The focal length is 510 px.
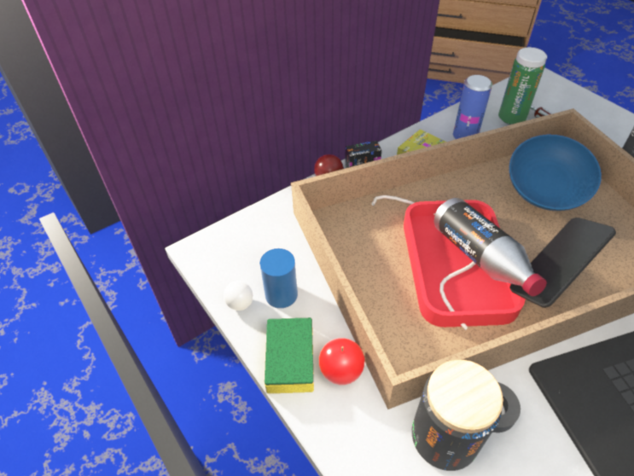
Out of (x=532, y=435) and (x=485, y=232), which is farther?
(x=485, y=232)

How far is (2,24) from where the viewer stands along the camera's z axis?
144.1 centimetres

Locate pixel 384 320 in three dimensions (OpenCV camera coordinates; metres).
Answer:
(0.104, 0.127, 0.787)

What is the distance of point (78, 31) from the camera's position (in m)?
0.931

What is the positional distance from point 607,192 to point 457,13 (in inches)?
71.97

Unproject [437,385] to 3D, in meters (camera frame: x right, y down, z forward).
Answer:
(0.136, 0.166, 0.574)

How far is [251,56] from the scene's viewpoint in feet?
3.891

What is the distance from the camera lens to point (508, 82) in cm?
105.5

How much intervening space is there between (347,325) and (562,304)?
1.120 feet

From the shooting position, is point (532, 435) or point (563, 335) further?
point (563, 335)

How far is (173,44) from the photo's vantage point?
3.461ft

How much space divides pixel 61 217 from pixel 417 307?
182.6 centimetres

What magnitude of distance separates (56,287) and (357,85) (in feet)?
4.340

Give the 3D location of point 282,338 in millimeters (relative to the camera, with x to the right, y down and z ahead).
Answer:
(-50, 144, 735)

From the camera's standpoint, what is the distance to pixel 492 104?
1159mm

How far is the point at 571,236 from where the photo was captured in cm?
77.7

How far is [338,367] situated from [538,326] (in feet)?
0.916

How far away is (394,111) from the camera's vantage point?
1.641 m

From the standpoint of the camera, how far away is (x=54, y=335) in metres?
1.771

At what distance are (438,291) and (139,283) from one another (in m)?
1.391
